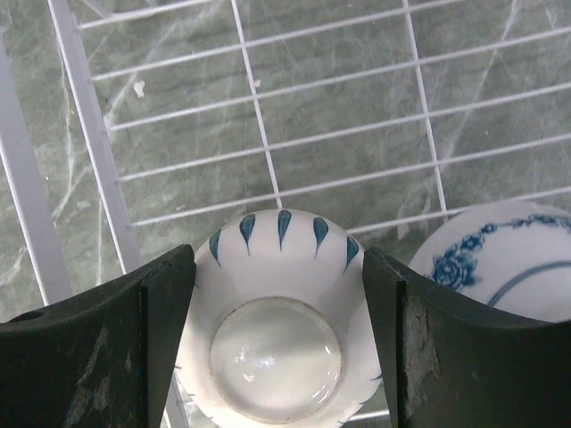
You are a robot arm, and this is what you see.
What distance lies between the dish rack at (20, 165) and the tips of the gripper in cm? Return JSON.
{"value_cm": 10.4}
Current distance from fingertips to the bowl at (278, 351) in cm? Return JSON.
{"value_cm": 4.2}
